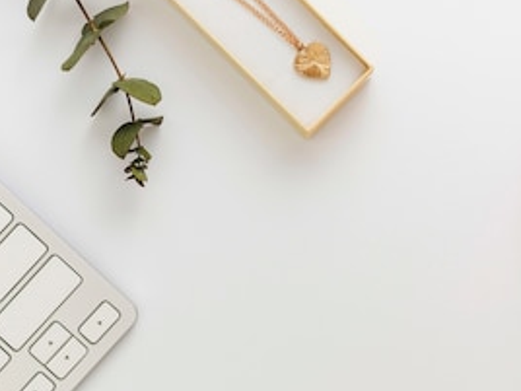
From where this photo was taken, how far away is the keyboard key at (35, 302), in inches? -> Approx. 25.6 in.
